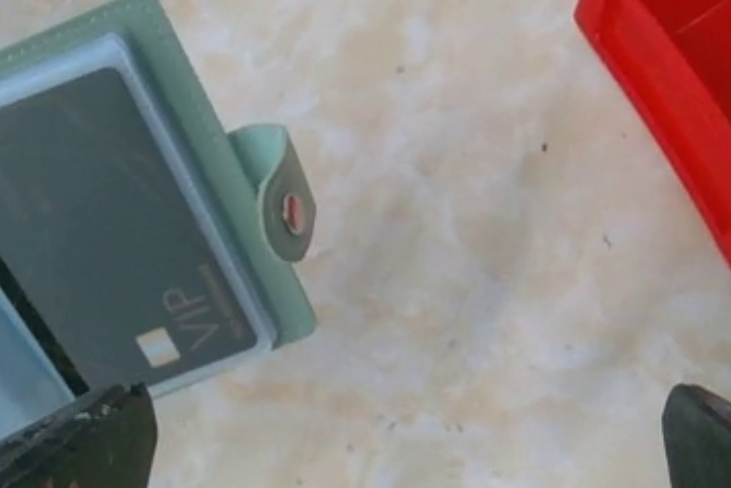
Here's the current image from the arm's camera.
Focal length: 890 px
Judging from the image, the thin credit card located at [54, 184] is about 8.4 centimeters long.
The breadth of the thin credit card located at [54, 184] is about 5.3 centimeters.
